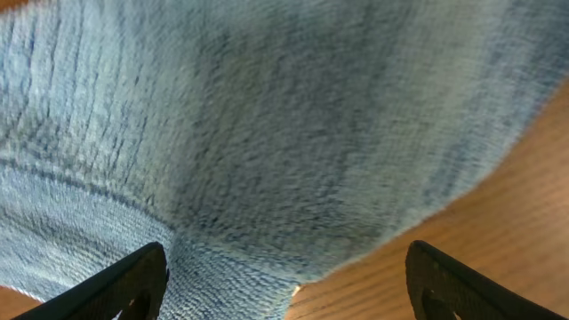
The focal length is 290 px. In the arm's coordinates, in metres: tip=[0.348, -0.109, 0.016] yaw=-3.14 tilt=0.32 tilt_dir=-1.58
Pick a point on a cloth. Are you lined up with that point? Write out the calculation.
Cloth: pixel (252, 132)
Going straight down, the gripper lands at: (281, 240)
Offset right in the image ≈ -0.012 m
Offset up in the image ≈ 0.043 m
Image right, in the arm's axes = (cos(yaw), sin(yaw)) = (cos(-3.14), sin(-3.14)) = (-1.000, -0.002)
Image up, in the arm's axes = (-sin(yaw), cos(yaw)) = (0.002, -1.000)
Move = offset right × image right + offset up × image up = -0.012 × (-1.000, -0.002) + 0.043 × (0.002, -1.000) = (0.012, -0.043) m
Target = tip + move = (0.348, -0.109) + (0.012, -0.043) = (0.360, -0.152) m
Distance to move = √(0.012² + (-0.043)²) = 0.045 m
Lined up (within 0.02 m)? 0.045 ≥ 0.02, so no
